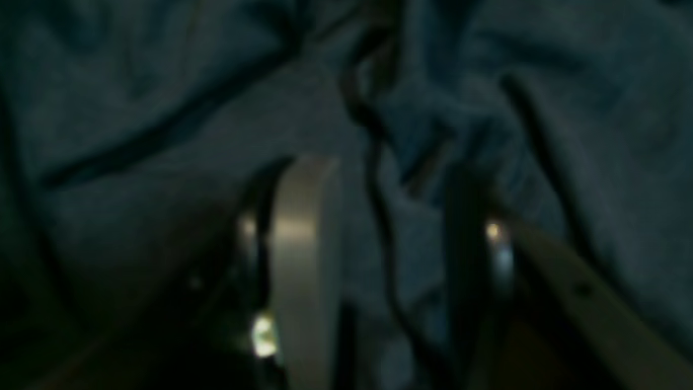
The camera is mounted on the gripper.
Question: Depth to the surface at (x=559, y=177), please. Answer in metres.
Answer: Estimated at 0.168 m.

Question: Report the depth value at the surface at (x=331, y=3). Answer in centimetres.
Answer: 19.3 cm from the camera.

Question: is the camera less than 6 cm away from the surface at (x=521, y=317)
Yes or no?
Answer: no

